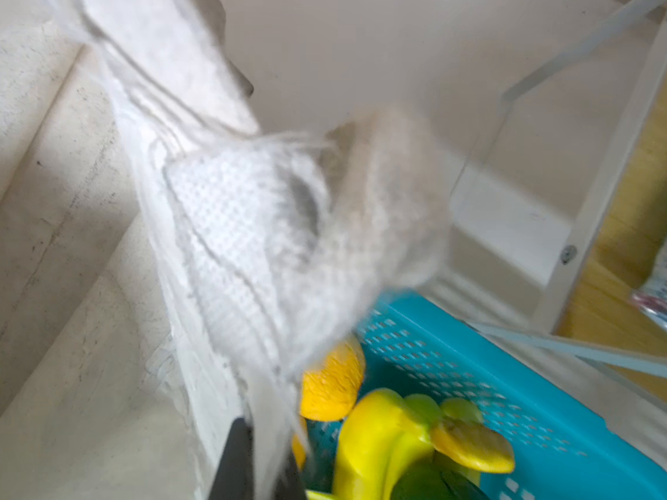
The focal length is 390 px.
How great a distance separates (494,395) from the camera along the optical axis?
266 mm

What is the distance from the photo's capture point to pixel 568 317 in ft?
0.615

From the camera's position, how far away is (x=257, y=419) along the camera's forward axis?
3.26 inches

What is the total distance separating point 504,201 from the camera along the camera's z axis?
1.209ft

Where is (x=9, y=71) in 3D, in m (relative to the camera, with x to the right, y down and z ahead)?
(-0.207, -0.107, 0.209)

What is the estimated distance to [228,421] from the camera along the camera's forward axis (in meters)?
0.089

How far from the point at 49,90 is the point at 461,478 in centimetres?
36.5

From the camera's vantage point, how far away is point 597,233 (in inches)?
7.63

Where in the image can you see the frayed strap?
(230,214)

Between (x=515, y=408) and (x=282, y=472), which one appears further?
(x=515, y=408)

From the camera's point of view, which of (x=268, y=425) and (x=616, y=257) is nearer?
(x=268, y=425)

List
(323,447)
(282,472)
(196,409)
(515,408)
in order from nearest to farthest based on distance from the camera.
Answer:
(282,472)
(196,409)
(515,408)
(323,447)

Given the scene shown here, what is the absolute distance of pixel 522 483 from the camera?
32.5 cm

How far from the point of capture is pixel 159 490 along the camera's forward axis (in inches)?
7.81

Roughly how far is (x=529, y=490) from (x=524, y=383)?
4.66 inches

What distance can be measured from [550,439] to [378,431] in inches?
3.94

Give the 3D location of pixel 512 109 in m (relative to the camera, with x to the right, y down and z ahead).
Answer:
(0.154, -0.119, 0.378)

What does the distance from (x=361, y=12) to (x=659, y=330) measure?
0.307 m
